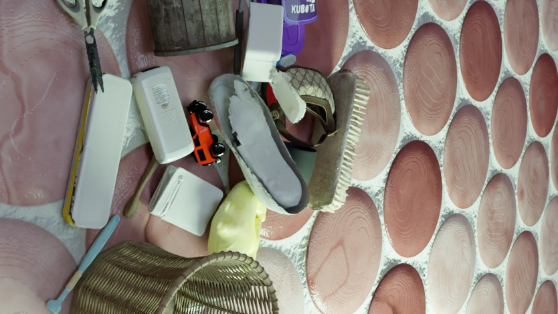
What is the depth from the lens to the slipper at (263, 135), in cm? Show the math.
Edges: (221, 74), (292, 214)
Real size across the view ≈ 25.0 cm
Size in pixels = sqrt((292 - 221)^2 + (214 - 74)^2) = 157 px
Focal length ≈ 610 px
Depth = focal length * real size / size in pixels = 610 * 25.0 / 157 = 97.1 cm
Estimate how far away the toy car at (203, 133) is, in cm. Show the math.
Edges: (195, 100), (212, 164)
Real size across the view ≈ 10.1 cm
Size in pixels = sqrt((212 - 195)^2 + (164 - 100)^2) = 66 px
Depth = focal length * real size / size in pixels = 610 * 10.1 / 66 = 93.3 cm
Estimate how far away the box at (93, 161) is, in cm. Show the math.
Edges: (113, 74), (83, 228)
Real size across the view ≈ 21.1 cm
Size in pixels = sqrt((113 - 83)^2 + (228 - 74)^2) = 157 px
Depth = focal length * real size / size in pixels = 610 * 21.1 / 157 = 82.0 cm
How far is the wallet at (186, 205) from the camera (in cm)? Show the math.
Edges: (157, 185), (214, 213)
Real size across the view ≈ 9.7 cm
Size in pixels = sqrt((214 - 157)^2 + (213 - 185)^2) = 64 px
Depth = focal length * real size / size in pixels = 610 * 9.7 / 64 = 92.5 cm
